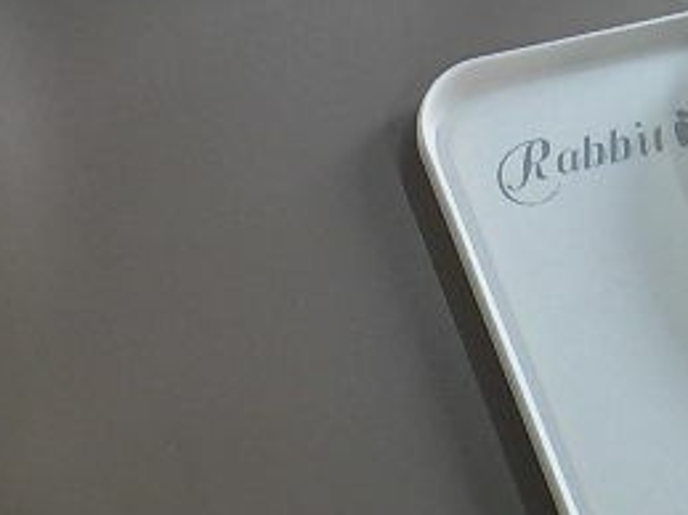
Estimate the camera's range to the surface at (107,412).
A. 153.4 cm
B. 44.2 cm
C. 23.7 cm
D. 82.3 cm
B
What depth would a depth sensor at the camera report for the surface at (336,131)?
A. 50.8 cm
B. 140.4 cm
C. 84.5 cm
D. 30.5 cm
A
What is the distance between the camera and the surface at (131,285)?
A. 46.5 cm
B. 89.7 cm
A
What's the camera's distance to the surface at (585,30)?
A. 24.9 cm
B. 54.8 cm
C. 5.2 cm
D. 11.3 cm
B
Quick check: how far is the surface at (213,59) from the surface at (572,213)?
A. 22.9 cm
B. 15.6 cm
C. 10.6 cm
B
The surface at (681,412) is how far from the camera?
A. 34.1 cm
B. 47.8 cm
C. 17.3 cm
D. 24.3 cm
B
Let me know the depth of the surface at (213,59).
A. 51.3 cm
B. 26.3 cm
A
